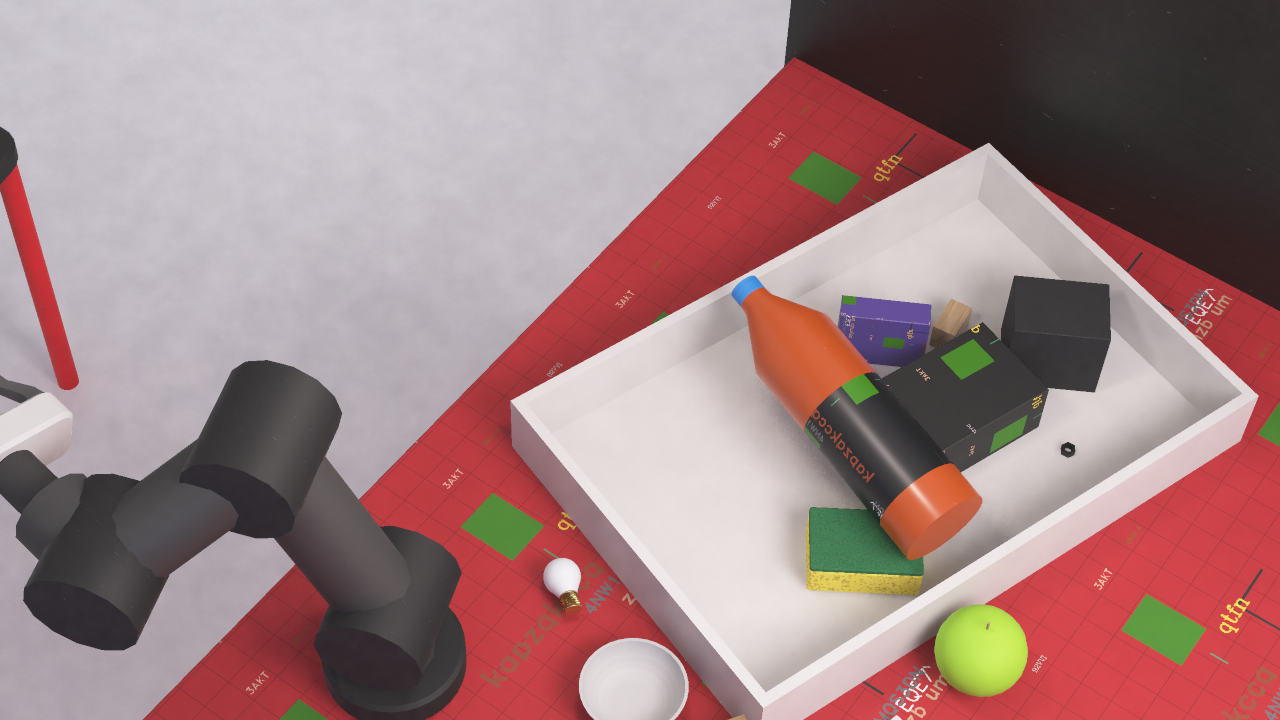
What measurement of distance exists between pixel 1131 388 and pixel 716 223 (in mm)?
465

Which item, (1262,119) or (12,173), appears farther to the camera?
(12,173)

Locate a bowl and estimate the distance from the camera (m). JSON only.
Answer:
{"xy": [633, 682], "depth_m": 2.051}

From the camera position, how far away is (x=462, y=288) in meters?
3.128

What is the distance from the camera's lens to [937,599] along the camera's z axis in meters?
2.033

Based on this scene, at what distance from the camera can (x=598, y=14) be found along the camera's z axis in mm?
3463

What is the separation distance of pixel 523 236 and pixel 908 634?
50.44 inches

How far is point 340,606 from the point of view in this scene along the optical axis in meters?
1.922

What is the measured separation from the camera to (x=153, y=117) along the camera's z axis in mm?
3309

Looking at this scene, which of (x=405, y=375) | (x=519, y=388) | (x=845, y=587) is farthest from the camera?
(x=405, y=375)

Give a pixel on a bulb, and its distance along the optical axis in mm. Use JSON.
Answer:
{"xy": [564, 583], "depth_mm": 2084}

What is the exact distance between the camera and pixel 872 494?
2.062m

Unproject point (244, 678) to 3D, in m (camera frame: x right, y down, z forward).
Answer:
(-0.359, 0.289, 2.049)

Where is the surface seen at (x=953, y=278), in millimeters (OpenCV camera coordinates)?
(327, -85, 2353)

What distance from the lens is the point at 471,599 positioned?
210.5cm

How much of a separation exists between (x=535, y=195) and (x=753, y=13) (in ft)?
1.641

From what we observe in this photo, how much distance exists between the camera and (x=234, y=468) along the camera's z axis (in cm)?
176.4

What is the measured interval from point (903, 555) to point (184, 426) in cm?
122.2

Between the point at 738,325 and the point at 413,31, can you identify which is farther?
the point at 413,31
